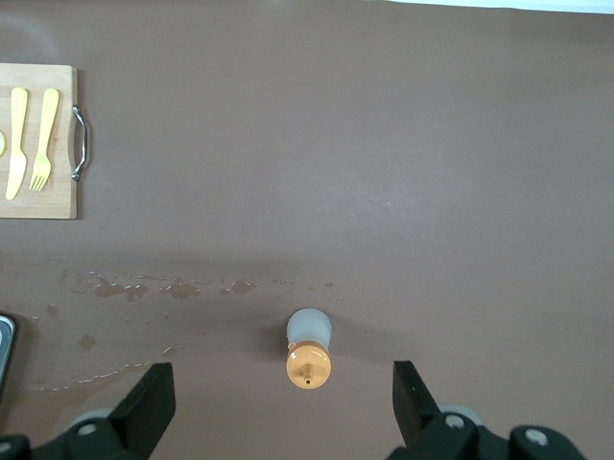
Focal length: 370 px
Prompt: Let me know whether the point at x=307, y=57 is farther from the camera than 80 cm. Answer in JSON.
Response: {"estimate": false}

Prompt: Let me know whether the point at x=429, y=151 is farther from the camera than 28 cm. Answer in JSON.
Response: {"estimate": true}

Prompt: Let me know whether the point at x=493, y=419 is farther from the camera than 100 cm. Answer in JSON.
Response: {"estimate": false}

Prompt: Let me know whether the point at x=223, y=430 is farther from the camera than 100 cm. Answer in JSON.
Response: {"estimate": false}

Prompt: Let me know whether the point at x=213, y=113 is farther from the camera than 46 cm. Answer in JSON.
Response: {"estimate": true}

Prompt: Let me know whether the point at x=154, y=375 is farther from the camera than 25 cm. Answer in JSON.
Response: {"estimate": false}

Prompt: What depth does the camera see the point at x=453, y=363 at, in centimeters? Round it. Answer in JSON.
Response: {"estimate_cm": 60}

